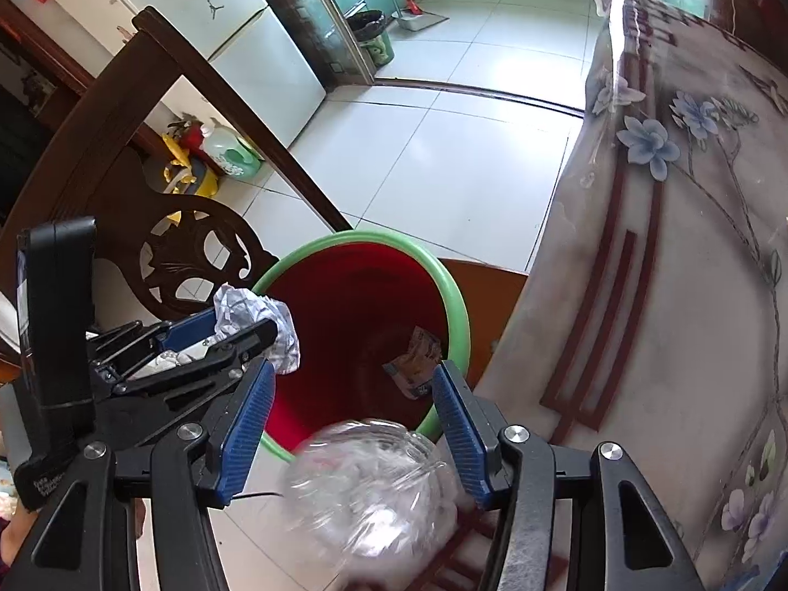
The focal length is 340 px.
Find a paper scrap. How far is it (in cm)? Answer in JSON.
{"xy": [415, 361], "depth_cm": 49.5}
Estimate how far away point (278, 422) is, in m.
0.34
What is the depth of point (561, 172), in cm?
94.6
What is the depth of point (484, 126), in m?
1.14
